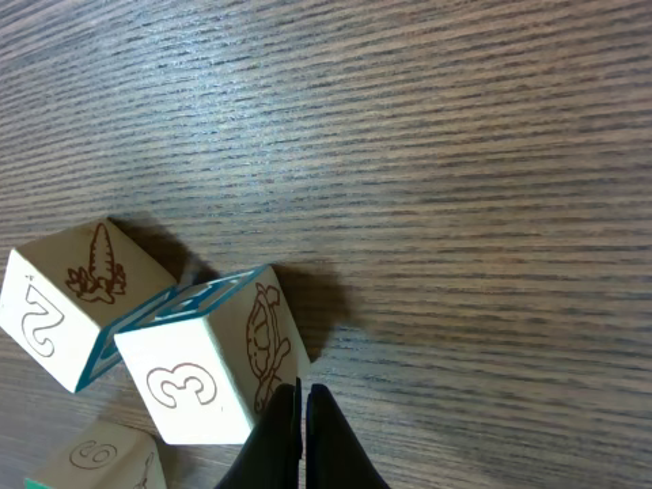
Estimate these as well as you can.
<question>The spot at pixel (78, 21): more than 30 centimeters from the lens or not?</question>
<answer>No</answer>
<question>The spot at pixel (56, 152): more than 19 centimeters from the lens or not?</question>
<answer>No</answer>
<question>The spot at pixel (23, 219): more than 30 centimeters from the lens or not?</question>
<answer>No</answer>
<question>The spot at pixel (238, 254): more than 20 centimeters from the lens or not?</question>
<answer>No</answer>
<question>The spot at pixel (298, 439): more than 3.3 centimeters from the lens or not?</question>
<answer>Yes</answer>
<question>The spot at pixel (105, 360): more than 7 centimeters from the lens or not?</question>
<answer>Yes</answer>
